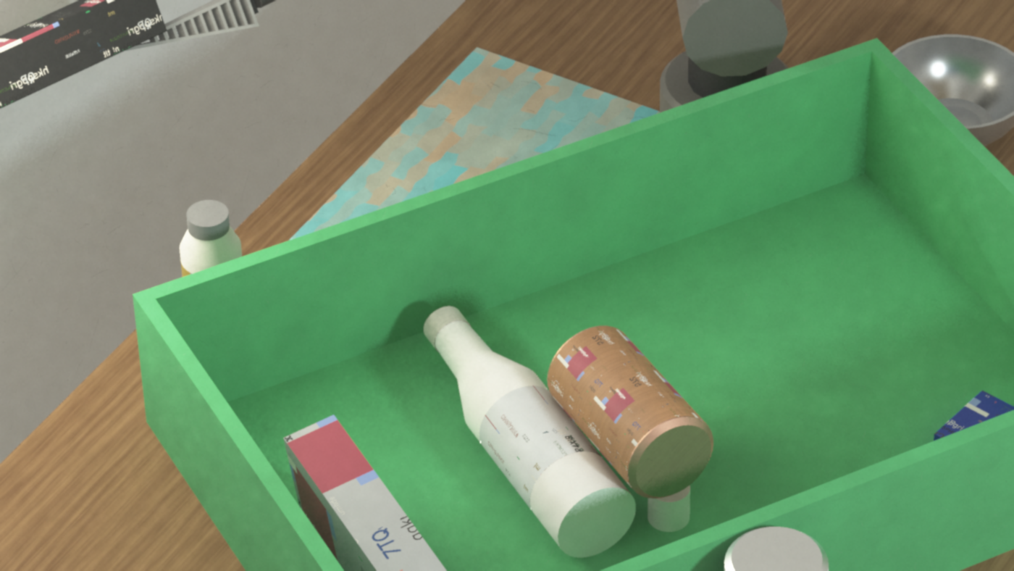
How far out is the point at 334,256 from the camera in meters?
2.713

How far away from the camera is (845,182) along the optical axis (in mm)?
2921

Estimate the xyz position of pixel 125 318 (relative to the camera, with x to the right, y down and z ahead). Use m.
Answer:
(-0.320, 0.028, 3.237)

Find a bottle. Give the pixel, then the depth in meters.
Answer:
[534,441], 2.628 meters

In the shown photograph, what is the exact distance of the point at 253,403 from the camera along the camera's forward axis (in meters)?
2.746

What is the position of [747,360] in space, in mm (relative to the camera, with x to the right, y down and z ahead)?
(172, 54, 2771)

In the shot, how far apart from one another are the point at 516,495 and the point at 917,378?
0.308 m

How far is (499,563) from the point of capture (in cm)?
262.1

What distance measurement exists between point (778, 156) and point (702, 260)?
9.7 cm

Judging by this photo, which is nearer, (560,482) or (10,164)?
(560,482)

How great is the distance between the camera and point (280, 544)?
252.4 cm

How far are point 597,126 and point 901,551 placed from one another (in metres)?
0.542

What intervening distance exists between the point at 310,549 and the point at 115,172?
747 millimetres

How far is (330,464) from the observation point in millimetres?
2564

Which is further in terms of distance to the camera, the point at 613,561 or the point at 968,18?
the point at 968,18

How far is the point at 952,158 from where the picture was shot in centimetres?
278.9

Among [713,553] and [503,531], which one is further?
[503,531]

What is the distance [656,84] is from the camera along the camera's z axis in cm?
302.0
